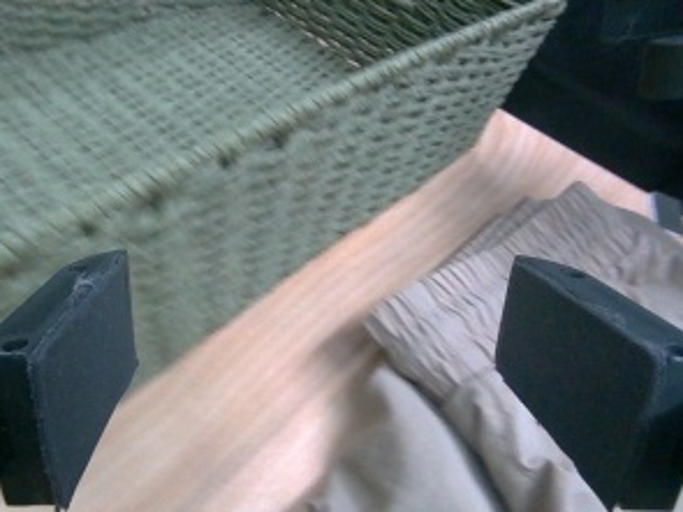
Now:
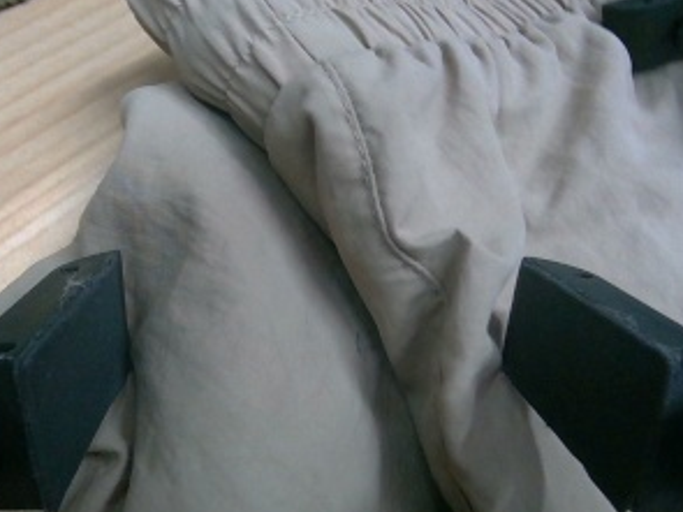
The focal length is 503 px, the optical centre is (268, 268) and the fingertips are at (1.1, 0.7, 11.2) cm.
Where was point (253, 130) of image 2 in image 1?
[436, 394]
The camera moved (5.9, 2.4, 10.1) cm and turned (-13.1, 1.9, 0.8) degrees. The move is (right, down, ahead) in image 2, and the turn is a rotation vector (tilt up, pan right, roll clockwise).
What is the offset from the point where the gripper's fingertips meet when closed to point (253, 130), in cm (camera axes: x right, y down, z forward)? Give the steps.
In image 1: (436, 394)
Lens distortion: small
With the camera's turn undone = (436, 394) rotated by (13.1, -1.9, -0.8) degrees = (414, 274)
Shift in x = 414 - 253 = 161 px
Pixels from centre = 414 - 268 = 146 px
Depth = (focal length * move right - pixels from centre * move ahead) / shift = (503 * 5.9 - 146 * 10.1) / 161 = (2967.7 - 1474.6) / 161 = 1493.1 / 161 = 9.3 cm
Right of the camera = (x - centre x) * depth / focal length = (253 - 268) * 9.3 / 503 = -0.3 cm
Down from the camera = (y - centre y) * depth / focal length = (130 - 268) * 9.3 / 503 = -2.6 cm
Offset = (right, down, depth) - fingertips = (-0.3, -2.6, 9.3) - (1.1, 0.7, 11.2) = (-1.4, -3.3, -1.9) cm
If I closed now, would that point be between the fingertips? no
